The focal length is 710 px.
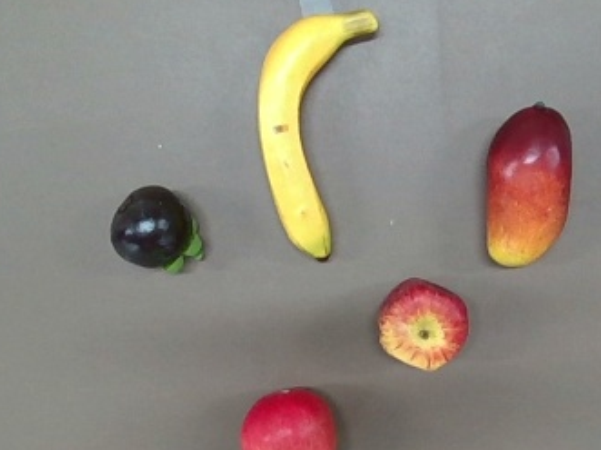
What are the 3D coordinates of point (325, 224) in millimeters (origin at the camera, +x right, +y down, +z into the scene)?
(21, 0, 549)

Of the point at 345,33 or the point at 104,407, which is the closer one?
the point at 345,33

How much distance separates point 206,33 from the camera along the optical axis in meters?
0.564

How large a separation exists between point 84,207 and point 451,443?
0.363 m

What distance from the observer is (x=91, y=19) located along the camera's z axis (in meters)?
0.570

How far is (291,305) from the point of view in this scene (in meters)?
0.583

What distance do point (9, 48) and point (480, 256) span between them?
1.333 feet

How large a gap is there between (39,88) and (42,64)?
1.8 cm

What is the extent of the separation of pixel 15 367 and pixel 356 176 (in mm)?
331

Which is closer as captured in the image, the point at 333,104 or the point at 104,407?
the point at 333,104

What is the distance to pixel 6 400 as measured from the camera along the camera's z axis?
24.22 inches

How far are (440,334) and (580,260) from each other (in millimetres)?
142

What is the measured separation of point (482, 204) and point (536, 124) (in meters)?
0.084

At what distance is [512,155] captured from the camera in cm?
50.2

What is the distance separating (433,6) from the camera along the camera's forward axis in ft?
1.788

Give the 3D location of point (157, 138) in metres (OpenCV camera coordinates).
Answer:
(-0.113, -0.068, 0.577)

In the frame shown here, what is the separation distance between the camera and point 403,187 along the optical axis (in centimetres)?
56.3

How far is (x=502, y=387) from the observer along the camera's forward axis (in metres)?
0.573

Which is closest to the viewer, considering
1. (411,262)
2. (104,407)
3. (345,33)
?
(345,33)

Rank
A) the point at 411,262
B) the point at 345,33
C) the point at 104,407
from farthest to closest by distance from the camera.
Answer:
the point at 104,407 → the point at 411,262 → the point at 345,33

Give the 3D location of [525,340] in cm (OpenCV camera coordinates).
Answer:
(18.7, 9.6, 56.7)

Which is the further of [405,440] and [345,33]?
[405,440]

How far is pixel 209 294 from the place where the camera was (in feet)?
1.931
